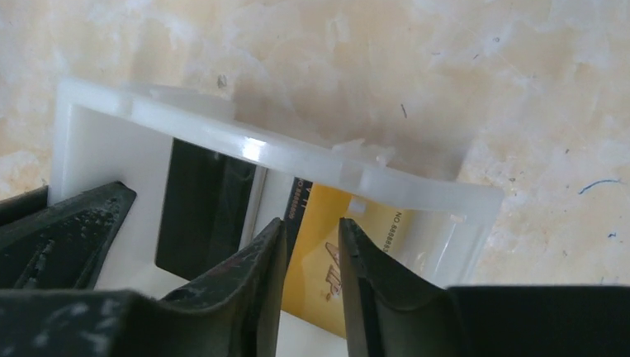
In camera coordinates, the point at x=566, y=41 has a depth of 0.166 metres.
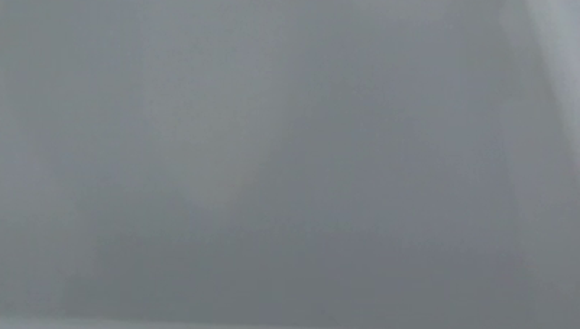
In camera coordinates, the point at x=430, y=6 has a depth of 0.107 metres.
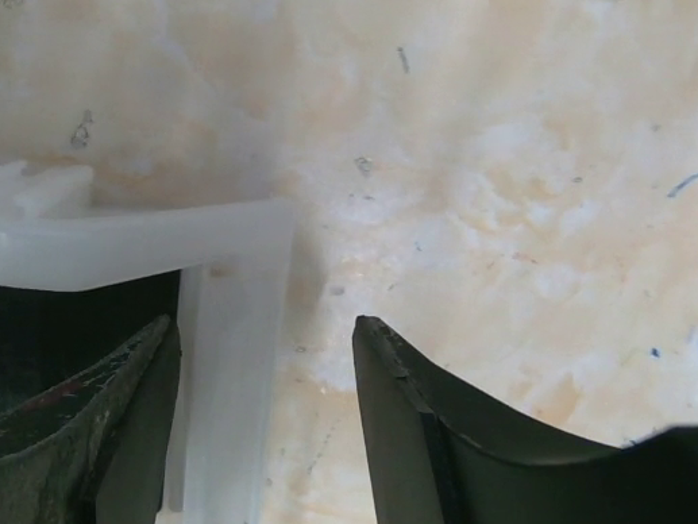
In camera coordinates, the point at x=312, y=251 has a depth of 0.174 metres.
